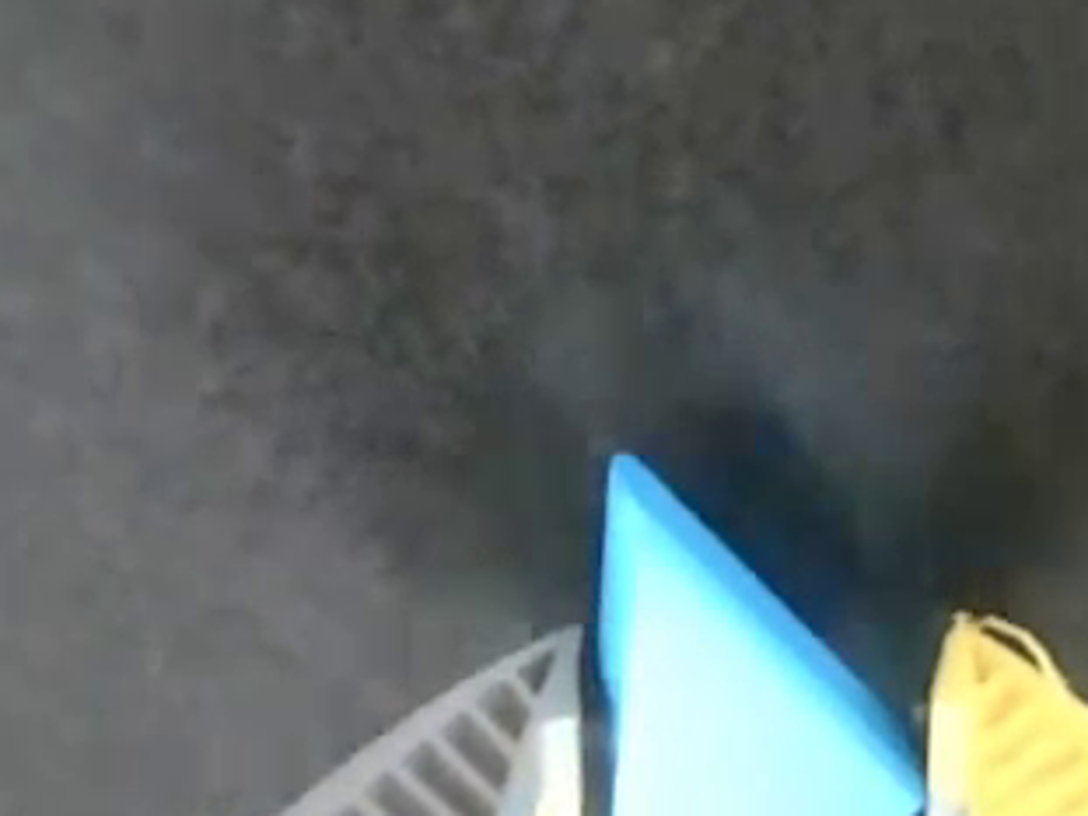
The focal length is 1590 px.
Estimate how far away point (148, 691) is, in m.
0.116
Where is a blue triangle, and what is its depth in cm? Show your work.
Position in the image: (767, 772)
Edge pixels: (613, 749), (913, 767)
Apparent size = √((913 − 613)² + (767 − 749)²) = 301 px
Real size ≈ 2.1 cm
Distance = focal length × real size ÷ apparent size = 1590 × 2.1 ÷ 301 = 11.1 cm
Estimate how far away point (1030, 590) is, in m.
0.117
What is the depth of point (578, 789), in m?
0.113
